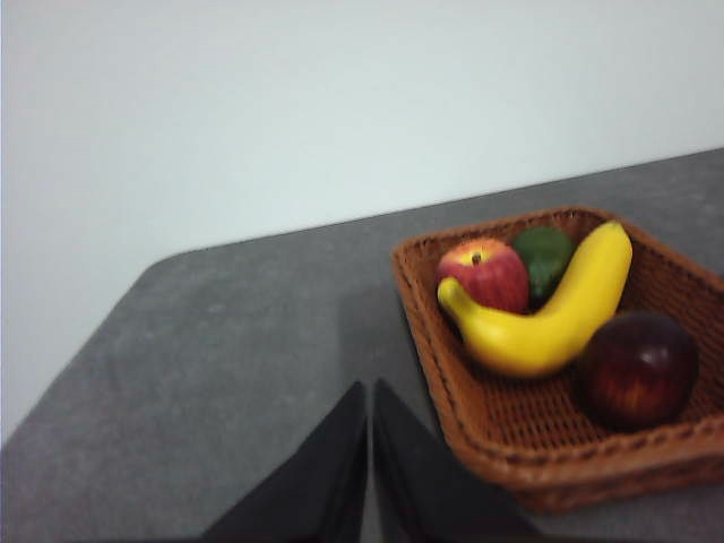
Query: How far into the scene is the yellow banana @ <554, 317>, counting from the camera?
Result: 33.0 cm, roughly.
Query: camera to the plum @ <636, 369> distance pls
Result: Somewhere near 26.7 cm.
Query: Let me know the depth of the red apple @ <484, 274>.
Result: Close to 36.0 cm.
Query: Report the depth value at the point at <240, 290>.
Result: Somewhere near 58.9 cm.
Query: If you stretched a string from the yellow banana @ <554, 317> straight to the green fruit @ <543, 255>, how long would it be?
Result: About 8.6 cm, straight-line.
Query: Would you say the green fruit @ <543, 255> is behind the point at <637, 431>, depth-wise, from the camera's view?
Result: yes
